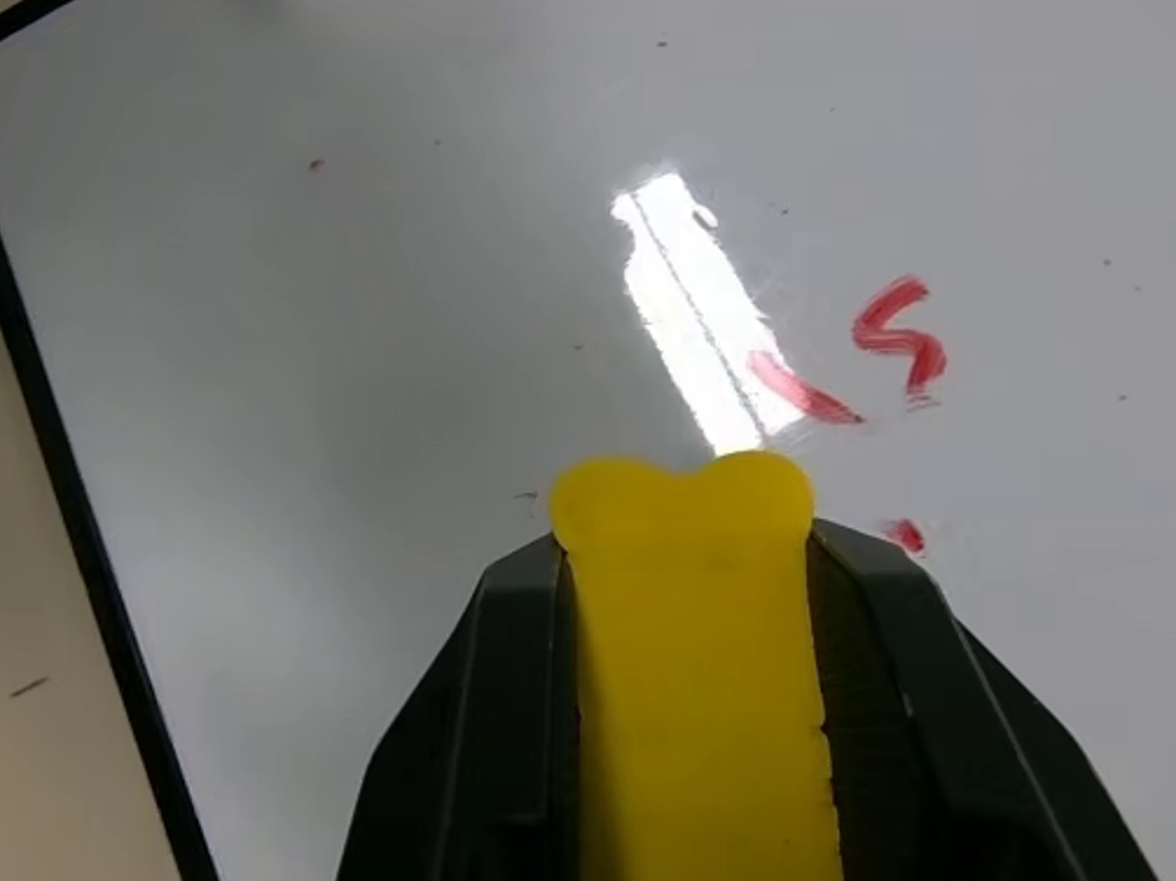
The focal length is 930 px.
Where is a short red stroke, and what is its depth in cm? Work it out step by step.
Position in the image: (770, 370)
Edges: (748, 357), (846, 425)
Size in pixels = sqrt((846 - 748)^2 + (425 - 357)^2) = 119 px
Actual size: about 1.6 cm
Depth = focal length * actual size / size in pixels = 930 * 1.6 / 119 = 12.5 cm
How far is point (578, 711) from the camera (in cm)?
8.1
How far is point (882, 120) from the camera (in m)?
0.129
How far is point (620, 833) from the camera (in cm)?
8.0
